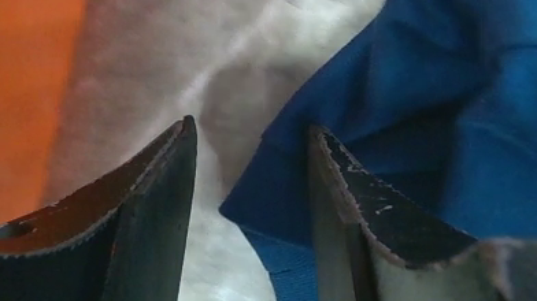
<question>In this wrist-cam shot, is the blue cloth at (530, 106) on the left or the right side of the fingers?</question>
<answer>right</answer>
